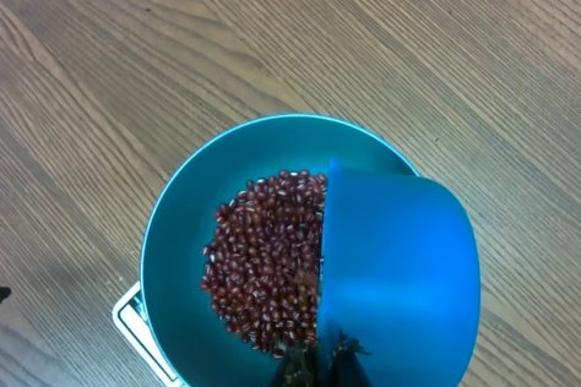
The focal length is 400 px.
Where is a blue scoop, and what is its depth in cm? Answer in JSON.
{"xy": [400, 251], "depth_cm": 10.1}
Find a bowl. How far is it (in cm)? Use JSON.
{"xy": [293, 141], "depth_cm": 24.1}
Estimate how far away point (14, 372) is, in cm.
31.5
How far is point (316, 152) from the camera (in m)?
0.253
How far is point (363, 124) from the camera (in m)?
0.321
